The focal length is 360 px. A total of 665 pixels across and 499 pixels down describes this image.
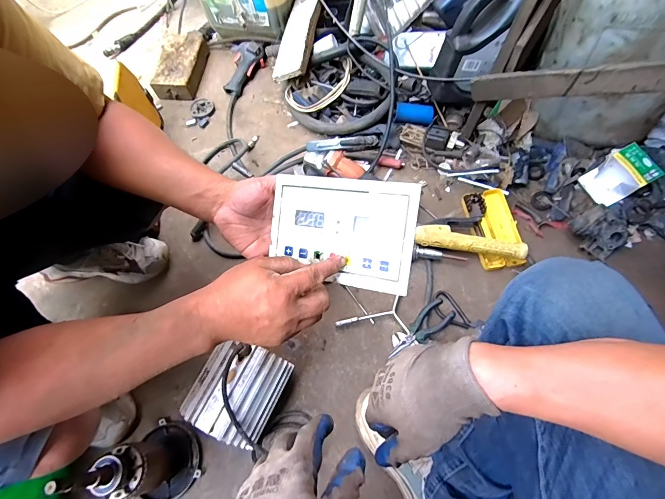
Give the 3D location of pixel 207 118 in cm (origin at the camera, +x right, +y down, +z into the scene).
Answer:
(-34.6, -36.2, 98.8)

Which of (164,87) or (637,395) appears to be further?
(164,87)

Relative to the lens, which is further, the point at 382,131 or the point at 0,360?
the point at 382,131

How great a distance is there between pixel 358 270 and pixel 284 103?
75.5cm

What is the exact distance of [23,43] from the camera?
31.8 centimetres

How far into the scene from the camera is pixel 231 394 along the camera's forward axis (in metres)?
0.59

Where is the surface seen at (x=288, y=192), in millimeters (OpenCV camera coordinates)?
(-53, -69, 430)

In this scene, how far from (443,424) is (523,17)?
0.67 m

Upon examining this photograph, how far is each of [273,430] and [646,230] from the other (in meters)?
0.88

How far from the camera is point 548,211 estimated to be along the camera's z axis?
0.82m

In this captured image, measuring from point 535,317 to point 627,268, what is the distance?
0.59m

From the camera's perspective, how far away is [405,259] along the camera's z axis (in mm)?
387

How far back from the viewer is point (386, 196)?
0.39m

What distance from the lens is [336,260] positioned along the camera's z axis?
39.2 cm

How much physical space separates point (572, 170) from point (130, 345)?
926 millimetres

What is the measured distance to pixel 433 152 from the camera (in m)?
0.90

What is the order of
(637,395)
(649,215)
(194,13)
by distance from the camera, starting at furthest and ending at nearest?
(194,13) → (649,215) → (637,395)

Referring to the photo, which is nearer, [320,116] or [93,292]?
[93,292]

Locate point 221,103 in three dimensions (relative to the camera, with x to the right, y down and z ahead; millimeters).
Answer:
(-313, -408, 1001)

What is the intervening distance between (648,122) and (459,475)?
80.0 cm

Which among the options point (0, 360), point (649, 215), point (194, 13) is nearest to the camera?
point (0, 360)

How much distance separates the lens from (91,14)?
1.40 m

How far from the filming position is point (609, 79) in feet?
1.90
